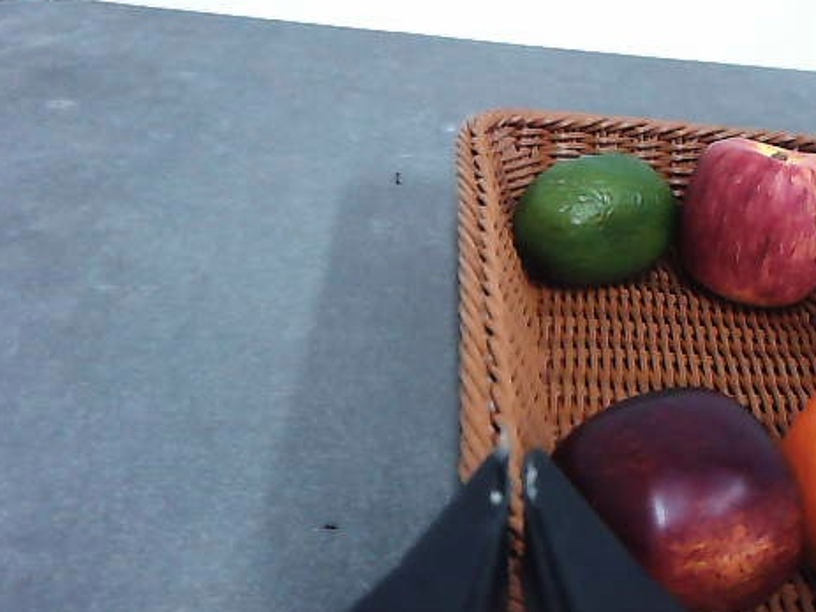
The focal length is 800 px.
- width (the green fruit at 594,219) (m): 0.074
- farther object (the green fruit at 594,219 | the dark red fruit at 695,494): green fruit
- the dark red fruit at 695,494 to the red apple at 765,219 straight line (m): 0.168
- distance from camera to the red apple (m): 0.330
